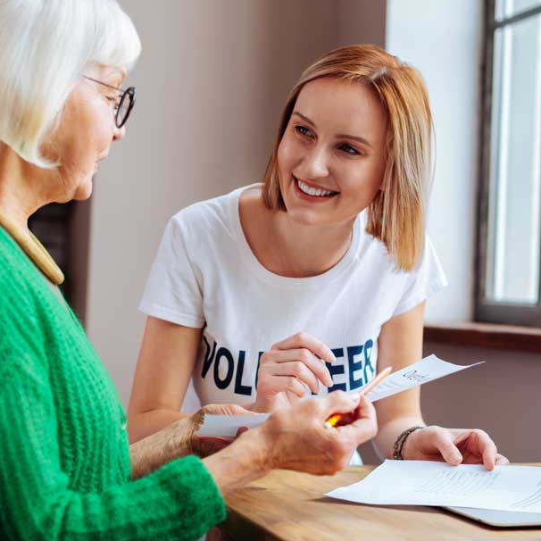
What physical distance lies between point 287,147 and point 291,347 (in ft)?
1.65

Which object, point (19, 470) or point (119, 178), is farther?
point (119, 178)

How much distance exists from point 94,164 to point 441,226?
1.82 meters

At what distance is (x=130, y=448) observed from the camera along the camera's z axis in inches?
50.0

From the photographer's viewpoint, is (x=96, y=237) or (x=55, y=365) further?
(x=96, y=237)

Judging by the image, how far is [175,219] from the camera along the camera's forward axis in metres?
1.74

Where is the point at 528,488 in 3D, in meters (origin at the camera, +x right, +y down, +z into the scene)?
(0.32, 0.27, 1.16)

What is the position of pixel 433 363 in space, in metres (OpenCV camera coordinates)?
(0.20, 0.12, 1.18)

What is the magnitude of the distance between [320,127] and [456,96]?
1.21m

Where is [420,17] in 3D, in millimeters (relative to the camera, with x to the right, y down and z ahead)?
(426, -722, 2709)

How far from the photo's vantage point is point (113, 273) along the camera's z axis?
2.81 meters

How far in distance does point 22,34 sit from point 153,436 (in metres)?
0.58

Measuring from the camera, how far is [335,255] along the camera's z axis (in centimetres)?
177

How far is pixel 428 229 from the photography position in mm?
2716

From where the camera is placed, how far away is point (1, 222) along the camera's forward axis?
0.96m

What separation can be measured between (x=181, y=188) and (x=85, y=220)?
311 mm

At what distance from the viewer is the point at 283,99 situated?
9.88 feet

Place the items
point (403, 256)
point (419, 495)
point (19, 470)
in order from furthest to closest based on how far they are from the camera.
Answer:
point (403, 256) → point (419, 495) → point (19, 470)

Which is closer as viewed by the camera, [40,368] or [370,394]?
[40,368]

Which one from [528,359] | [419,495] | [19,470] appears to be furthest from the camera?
[528,359]

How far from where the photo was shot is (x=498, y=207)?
275 cm

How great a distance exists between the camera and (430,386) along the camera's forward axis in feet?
8.39

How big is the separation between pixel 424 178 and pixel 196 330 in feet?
1.68
